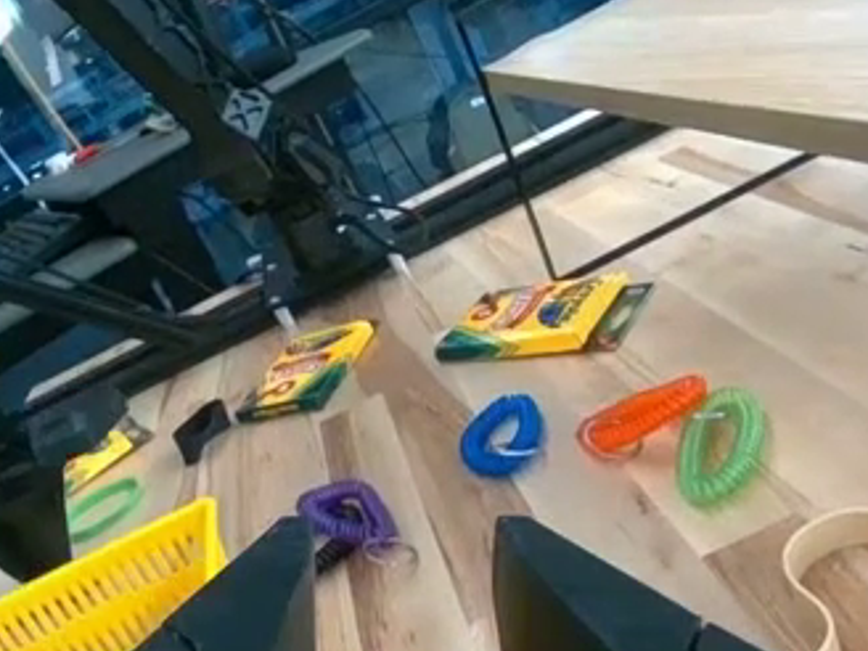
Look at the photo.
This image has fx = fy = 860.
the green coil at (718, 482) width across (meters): 0.03
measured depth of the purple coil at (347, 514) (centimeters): 42
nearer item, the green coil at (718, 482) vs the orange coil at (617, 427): green coil
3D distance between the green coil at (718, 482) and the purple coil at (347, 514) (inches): 7
